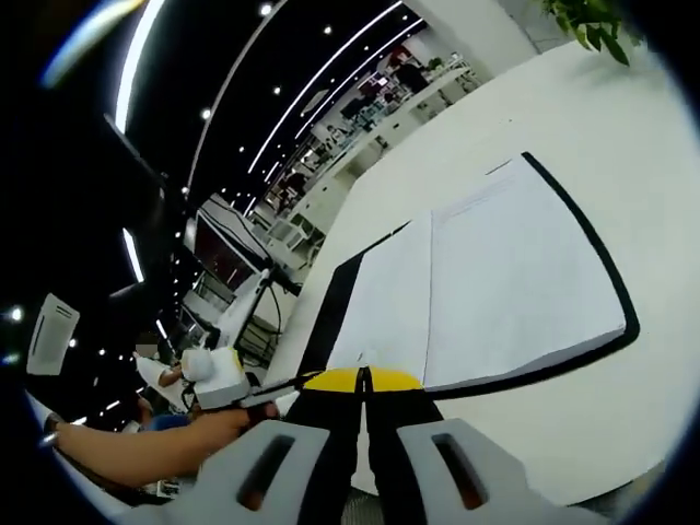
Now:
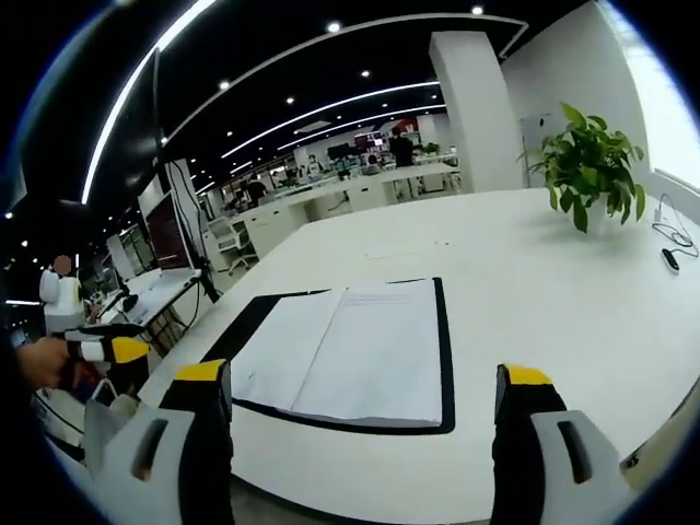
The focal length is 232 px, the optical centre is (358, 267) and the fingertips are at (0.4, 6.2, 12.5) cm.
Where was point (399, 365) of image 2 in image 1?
[545, 264]
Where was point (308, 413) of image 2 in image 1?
[454, 382]
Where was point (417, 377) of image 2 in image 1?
[574, 271]
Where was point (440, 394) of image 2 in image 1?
[611, 285]
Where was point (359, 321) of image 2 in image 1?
[466, 232]
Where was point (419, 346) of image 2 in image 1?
[554, 229]
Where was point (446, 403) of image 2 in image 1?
[621, 294]
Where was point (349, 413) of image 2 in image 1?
[509, 361]
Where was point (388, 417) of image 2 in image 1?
[566, 347]
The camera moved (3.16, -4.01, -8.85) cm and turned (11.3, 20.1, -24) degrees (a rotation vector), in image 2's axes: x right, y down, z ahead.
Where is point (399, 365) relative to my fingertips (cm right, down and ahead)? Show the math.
In image 1: (545, 264)
Lens distortion: too large to triangulate
Depth by eye ≈ 28.1 cm
Right of the camera ≈ 5.3 cm
Down from the camera ≈ 12.8 cm
From the fingertips = (right, down, depth) - fingertips = (5.3, 12.8, 28.1) - (0.4, 6.2, 12.5) = (4.9, 6.6, 15.6) cm
If I closed now, would that point be between the fingertips? no
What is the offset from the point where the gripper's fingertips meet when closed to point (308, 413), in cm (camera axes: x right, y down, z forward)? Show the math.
In image 1: (454, 382)
Lens distortion: too large to triangulate
Depth by eye ≈ 24.1 cm
Right of the camera ≈ -6.2 cm
Down from the camera ≈ 18.1 cm
From the fingertips = (right, down, depth) - fingertips = (-6.2, 18.1, 24.1) - (0.4, 6.2, 12.5) = (-6.6, 11.9, 11.6) cm
If I closed now, would that point be between the fingertips? no
